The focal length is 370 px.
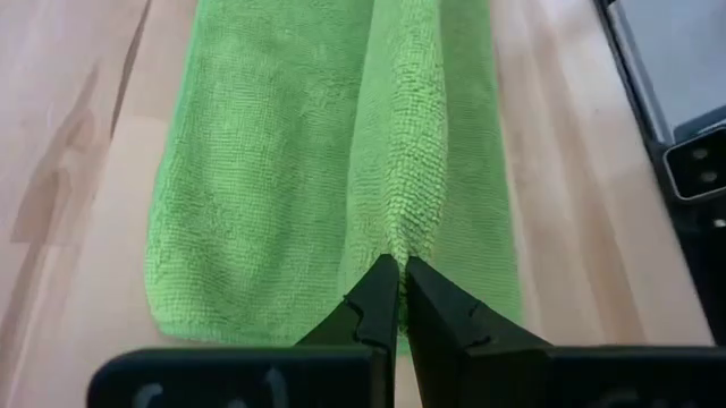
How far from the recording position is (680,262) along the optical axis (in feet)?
0.86

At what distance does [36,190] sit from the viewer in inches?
5.69

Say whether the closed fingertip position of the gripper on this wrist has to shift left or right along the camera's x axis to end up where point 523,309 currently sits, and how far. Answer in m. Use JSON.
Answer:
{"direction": "right", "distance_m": 0.077}

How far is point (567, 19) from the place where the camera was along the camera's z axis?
0.33 metres

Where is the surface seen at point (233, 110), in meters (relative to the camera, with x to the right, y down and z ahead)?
(-0.063, -0.046, 0.175)

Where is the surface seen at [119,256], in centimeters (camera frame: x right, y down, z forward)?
(-9.9, 2.0, 14.6)

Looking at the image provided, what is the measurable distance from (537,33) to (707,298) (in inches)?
9.28

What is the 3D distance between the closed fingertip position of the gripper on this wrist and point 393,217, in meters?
0.02

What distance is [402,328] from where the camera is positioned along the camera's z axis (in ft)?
0.31

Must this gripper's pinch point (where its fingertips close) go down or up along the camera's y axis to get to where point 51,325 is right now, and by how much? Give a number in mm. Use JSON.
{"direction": "down", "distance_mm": 24}

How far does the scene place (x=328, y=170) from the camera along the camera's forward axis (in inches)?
7.17

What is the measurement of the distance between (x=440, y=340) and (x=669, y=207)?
303 millimetres

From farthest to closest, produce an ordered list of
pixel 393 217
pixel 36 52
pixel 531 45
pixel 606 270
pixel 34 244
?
pixel 531 45 → pixel 606 270 → pixel 36 52 → pixel 34 244 → pixel 393 217

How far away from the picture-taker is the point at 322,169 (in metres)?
0.18

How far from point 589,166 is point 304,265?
0.22 m

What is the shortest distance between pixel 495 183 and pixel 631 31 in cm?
28.0

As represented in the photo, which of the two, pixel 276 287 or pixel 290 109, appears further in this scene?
pixel 290 109

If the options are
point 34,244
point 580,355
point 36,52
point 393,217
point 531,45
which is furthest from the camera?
point 531,45

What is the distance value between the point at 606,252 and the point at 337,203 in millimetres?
186

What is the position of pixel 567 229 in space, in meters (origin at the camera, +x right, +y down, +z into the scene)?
(0.130, 0.014, 0.235)

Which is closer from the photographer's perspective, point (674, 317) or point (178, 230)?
point (178, 230)

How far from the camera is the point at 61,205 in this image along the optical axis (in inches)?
5.74

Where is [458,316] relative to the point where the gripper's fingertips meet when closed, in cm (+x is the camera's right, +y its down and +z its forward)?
(0.7, 0.1, -4.2)

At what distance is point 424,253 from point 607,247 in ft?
0.63

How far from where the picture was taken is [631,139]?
0.966 feet

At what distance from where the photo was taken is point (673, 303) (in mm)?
244

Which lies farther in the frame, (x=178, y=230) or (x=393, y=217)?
(x=178, y=230)
